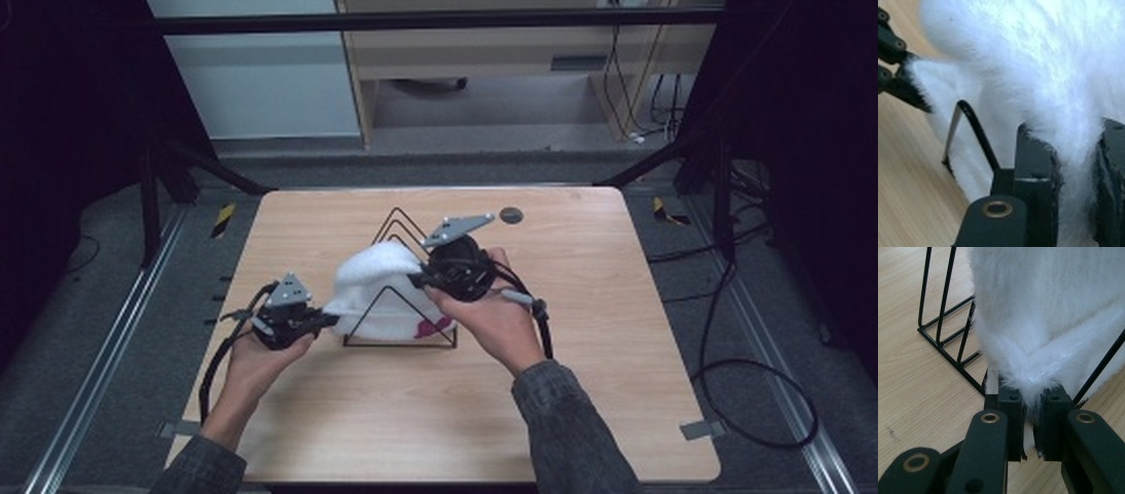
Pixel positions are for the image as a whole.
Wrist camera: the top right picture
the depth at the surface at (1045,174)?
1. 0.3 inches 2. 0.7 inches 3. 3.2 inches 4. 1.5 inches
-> 3
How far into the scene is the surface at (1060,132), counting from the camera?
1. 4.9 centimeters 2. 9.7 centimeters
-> 2
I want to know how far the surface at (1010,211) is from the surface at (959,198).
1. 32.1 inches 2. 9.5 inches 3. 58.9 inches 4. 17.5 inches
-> 2
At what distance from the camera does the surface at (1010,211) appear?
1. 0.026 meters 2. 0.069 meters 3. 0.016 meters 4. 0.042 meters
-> 2
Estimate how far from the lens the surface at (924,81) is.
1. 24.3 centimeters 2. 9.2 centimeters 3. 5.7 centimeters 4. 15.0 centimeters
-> 1
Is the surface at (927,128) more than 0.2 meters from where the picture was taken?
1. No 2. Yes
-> 2
